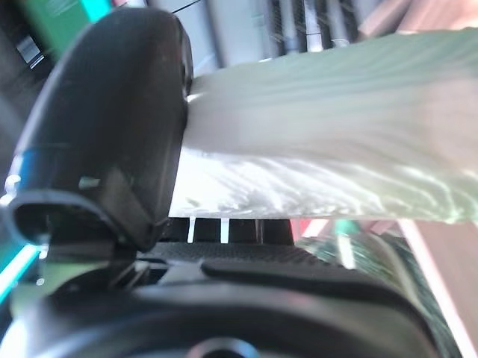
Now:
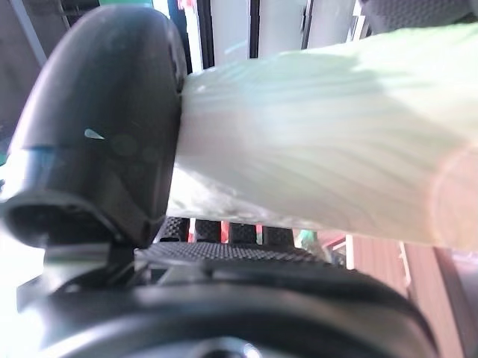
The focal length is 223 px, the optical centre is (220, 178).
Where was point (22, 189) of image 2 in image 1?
moved
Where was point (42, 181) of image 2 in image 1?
moved
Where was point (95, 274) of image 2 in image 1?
on the gripper
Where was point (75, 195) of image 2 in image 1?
on the gripper
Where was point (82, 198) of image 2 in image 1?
on the gripper
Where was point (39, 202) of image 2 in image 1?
on the gripper
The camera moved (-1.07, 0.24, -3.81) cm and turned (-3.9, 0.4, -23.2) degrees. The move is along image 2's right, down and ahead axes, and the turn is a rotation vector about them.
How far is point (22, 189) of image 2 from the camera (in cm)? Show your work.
Match in image 1: it moved, so can't triangulate
Depth by eye ≈ 4.1 cm
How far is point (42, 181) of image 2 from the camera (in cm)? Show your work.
Match in image 1: it moved, so can't triangulate
Depth by eye ≈ 4.2 cm
